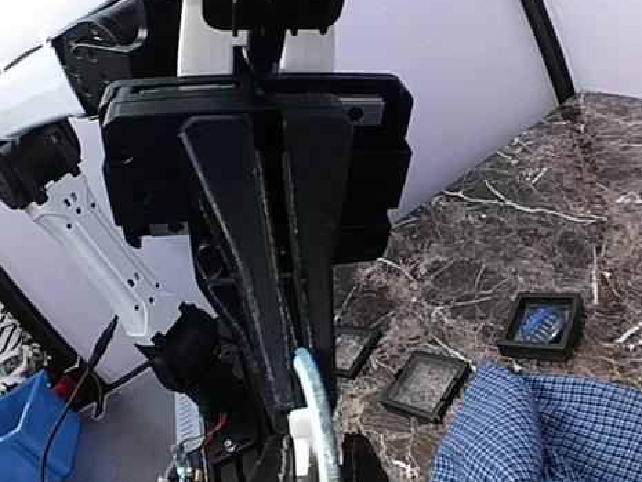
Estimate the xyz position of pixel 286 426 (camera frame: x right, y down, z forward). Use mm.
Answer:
(-7, 38, 93)

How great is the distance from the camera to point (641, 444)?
270mm

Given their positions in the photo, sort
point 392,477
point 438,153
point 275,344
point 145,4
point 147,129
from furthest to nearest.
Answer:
point 438,153 → point 392,477 → point 145,4 → point 147,129 → point 275,344

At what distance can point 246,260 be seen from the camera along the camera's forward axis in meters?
0.105

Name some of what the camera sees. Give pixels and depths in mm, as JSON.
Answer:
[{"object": "brooch", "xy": [318, 427], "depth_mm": 80}]

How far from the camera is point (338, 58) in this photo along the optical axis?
67.2 centimetres

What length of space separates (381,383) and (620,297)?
0.258 meters

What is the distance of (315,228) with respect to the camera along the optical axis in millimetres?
110

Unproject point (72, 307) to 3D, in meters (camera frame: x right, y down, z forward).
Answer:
(-0.399, 0.111, 0.685)

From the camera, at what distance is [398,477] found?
37.5 centimetres

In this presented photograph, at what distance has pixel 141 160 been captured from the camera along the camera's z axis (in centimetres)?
13.1

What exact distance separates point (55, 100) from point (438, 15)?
62.7cm

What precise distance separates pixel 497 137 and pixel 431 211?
224 millimetres

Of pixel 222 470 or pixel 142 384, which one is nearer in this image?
pixel 222 470

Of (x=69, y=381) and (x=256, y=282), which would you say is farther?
(x=69, y=381)

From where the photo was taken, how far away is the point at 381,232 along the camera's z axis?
17.0 cm

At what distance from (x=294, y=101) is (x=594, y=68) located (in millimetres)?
792

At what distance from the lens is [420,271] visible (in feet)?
1.964
